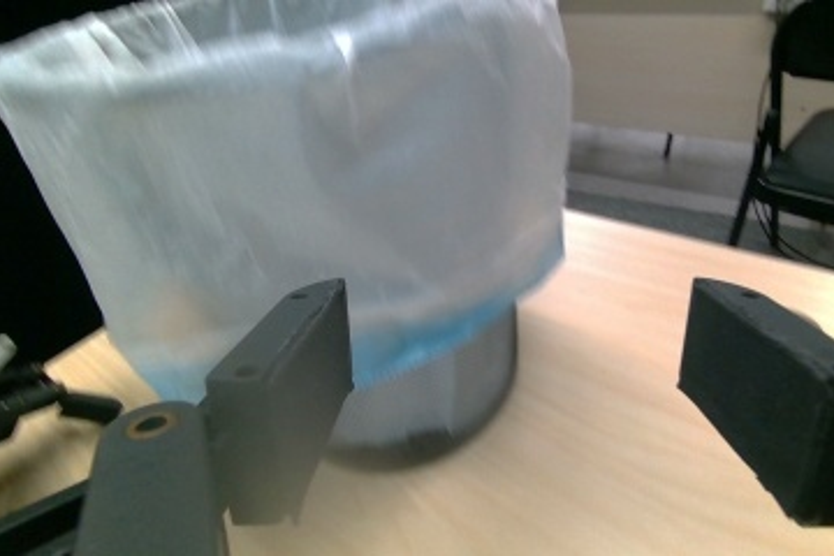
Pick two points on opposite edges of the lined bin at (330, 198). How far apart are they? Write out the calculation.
True span ≈ 22.1 cm
Edge pixels: (66, 232), (561, 232)
Apparent span = 561 − 66 = 495 px
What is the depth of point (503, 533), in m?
0.298
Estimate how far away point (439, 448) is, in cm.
34.1
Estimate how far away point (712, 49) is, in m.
1.397
